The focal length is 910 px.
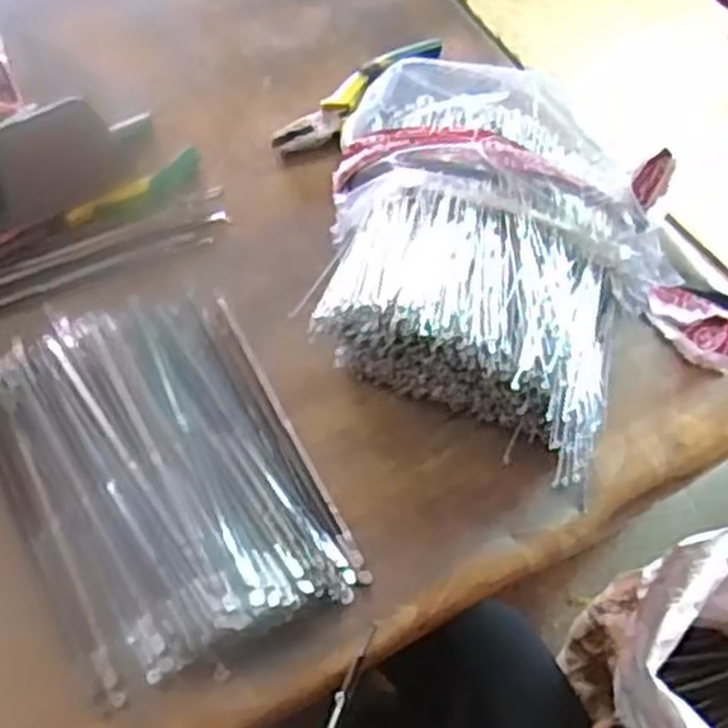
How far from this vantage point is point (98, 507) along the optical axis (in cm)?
44.2

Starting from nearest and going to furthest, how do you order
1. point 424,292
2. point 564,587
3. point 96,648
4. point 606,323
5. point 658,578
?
point 96,648 < point 424,292 < point 606,323 < point 658,578 < point 564,587

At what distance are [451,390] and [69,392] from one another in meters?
0.20

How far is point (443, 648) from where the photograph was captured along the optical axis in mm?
592

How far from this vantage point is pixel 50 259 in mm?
532

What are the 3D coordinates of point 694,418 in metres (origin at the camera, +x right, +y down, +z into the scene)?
(0.193, 0.032, 0.528)

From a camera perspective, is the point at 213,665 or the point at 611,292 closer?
the point at 213,665

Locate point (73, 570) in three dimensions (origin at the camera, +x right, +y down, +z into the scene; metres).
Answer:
(-0.140, 0.099, 0.435)

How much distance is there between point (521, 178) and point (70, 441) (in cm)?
28.3

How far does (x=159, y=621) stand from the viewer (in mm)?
410

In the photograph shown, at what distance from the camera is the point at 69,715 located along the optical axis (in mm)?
407

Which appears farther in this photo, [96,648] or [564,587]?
[564,587]

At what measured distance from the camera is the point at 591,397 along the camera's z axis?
47.7 cm

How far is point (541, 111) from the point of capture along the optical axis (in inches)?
21.61

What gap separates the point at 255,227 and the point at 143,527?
0.22m

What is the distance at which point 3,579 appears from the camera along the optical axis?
1.436 feet

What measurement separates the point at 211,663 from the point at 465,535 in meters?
0.14

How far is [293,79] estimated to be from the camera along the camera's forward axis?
0.65 metres

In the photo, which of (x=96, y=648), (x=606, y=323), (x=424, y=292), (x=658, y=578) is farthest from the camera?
(x=658, y=578)

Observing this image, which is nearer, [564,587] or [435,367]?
[435,367]

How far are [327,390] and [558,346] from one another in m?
0.13

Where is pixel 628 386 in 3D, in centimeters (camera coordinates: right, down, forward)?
(15.8, 1.3, 54.0)

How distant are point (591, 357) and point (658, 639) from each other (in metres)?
0.17
